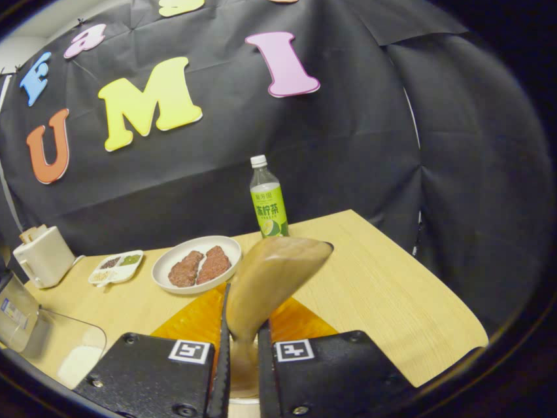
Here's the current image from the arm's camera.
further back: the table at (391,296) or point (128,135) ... Point (128,135)
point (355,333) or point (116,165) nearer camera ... Point (355,333)
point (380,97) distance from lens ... 574 mm
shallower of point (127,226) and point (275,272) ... Point (275,272)
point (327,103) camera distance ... 573 mm
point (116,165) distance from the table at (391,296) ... 804 mm
